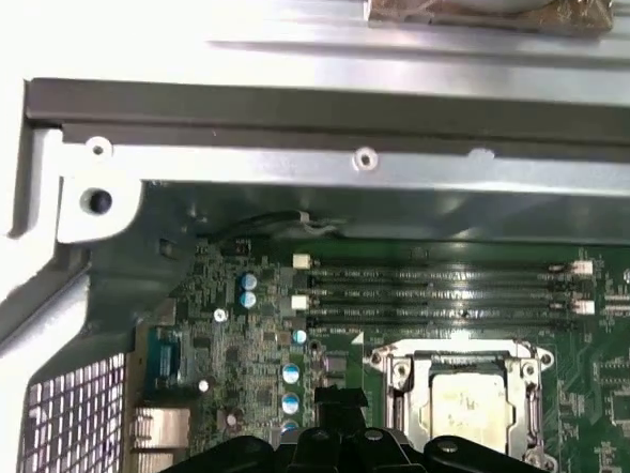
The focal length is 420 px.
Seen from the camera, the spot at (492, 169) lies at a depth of 8.4 cm.
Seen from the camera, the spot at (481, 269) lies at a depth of 23.5 cm.
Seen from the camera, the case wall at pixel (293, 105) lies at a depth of 8.2 cm.
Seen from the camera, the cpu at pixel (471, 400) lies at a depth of 21.9 cm.
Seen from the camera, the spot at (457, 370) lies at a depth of 22.2 cm.
